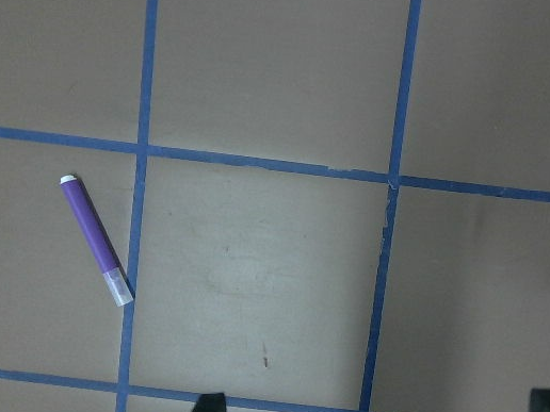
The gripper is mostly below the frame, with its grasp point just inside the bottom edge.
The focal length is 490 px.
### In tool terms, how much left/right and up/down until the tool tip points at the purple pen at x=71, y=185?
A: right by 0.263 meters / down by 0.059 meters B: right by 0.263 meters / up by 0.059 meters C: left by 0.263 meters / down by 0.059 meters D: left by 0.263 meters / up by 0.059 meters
D

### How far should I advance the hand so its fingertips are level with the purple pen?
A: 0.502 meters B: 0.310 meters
B

